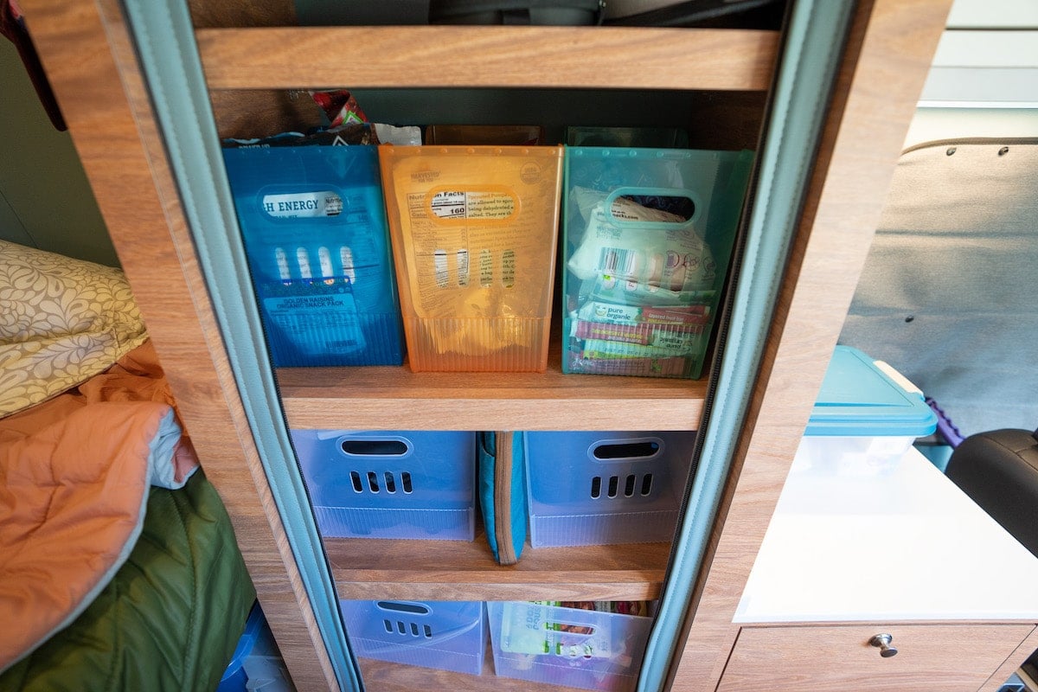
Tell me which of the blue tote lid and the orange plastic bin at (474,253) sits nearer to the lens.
The orange plastic bin.
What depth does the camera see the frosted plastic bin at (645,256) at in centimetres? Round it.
62 cm.
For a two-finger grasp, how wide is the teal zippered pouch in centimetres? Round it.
6 cm.
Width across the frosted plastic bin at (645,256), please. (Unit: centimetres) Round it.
17 cm.
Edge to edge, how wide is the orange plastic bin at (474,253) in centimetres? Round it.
16 cm.
